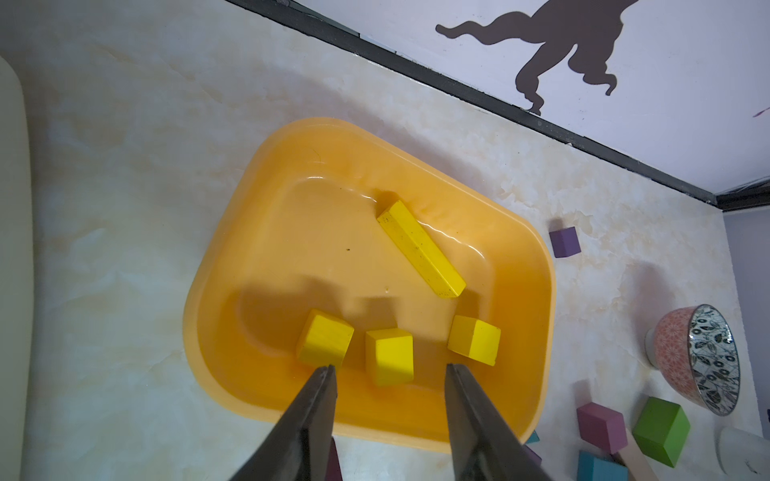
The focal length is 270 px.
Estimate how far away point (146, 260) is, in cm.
17.5
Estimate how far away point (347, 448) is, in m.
0.204
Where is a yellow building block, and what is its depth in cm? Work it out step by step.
Position in the image: (397, 219)
Endpoints: (387, 209), (457, 296)
Span in pixels = sqrt((457 - 387)^2 + (296 - 209)^2) = 112 px
Actual span: about 8.9 cm
Distance from the camera = focal length * actual span / span in pixels = 270 * 8.9 / 112 = 21.5 cm
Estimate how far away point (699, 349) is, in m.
0.324
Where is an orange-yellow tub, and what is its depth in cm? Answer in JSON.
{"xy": [300, 251], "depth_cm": 20.9}
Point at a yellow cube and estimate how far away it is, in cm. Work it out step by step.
Position in the image: (327, 333)
Endpoints: (301, 332), (346, 350)
Span in pixels = sqrt((346 - 301)^2 + (350 - 332)^2) = 48 px
Actual span: about 3.2 cm
Distance from the camera = focal length * actual span / span in pixels = 270 * 3.2 / 48 = 18.0 cm
